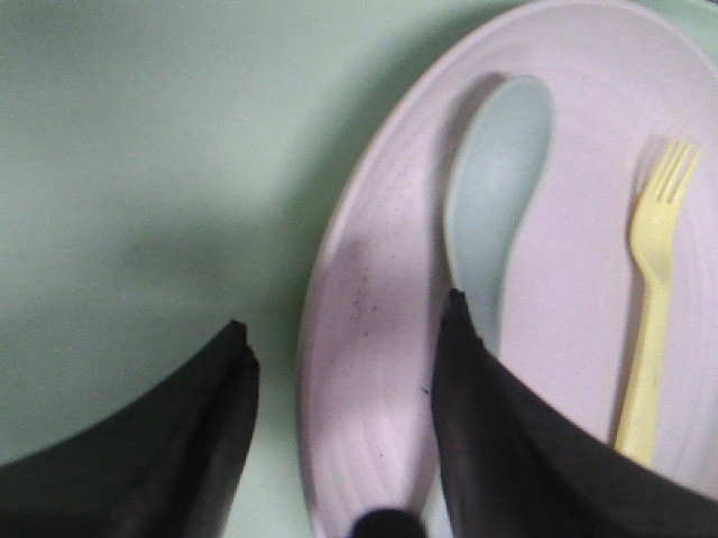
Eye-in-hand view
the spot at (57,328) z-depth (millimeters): 125
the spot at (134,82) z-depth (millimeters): 130
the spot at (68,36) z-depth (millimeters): 122
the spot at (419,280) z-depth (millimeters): 174
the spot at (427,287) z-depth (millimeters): 175
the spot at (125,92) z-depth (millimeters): 129
